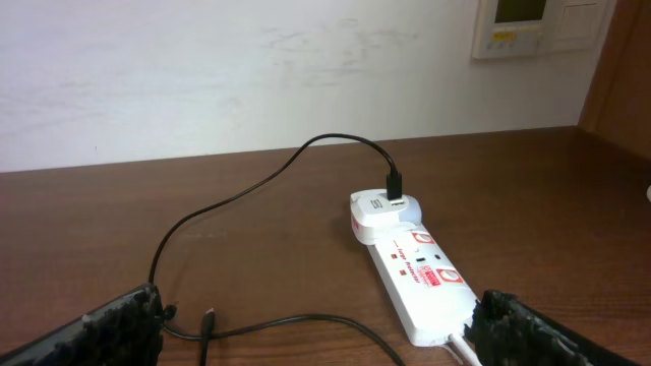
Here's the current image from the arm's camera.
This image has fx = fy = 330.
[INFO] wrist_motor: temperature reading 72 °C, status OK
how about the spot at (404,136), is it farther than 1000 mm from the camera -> No.
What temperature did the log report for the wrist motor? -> The log reported a wrist motor temperature of 72 °C.
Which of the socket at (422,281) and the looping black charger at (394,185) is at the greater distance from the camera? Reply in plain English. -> The looping black charger is farther.
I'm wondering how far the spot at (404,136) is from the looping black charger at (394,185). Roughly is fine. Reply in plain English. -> Straight line: 323 mm.
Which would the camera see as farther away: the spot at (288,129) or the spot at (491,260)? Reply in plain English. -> That would be the spot at (288,129).
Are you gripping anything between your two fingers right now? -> No, your fingers are wide apart and nothing is clamped between them.
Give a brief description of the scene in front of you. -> A white power strip with red markings lies on a brown wooden surface, with a white adapter at its far end and a black cable plugged into it. The cable curves across the surface to the left and back towards the front. Behind is a pale wall with a white control panel at the upper right, and dark gripper fingers show at the lower left and right.
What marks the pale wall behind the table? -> Faint grey smudges
